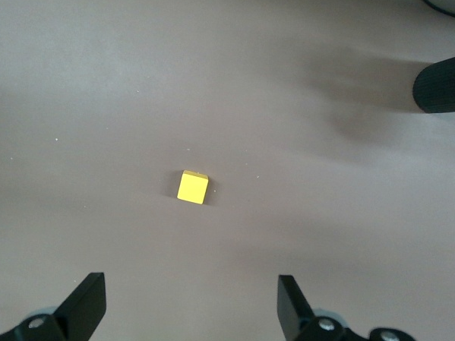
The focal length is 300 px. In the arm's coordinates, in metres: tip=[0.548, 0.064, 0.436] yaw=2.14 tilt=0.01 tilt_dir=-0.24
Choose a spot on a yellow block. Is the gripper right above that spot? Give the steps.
Yellow block: at (194, 183)
Going straight down, the gripper lands at: (208, 180)
Gap right in the picture ≈ -0.027 m
Gap up in the picture ≈ -0.004 m
Picture right, in the arm's axes = (cos(yaw), sin(yaw)) = (cos(2.14), sin(2.14)) = (-0.539, 0.842)
Picture up, in the arm's axes = (-sin(yaw), cos(yaw)) = (-0.842, -0.539)
Move = gap right × picture right + gap up × picture up = -0.027 × (-0.539, 0.842) + (-0.004) × (-0.842, -0.539) = (0.018, -0.021) m
New position = tip + move = (0.548, 0.064) + (0.018, -0.021) = (0.566, 0.043) m
Distance to move = √(0.018² + (-0.021)²) = 0.028 m
Lined up (within 0.02 m)? 0.028 ≥ 0.02, so no
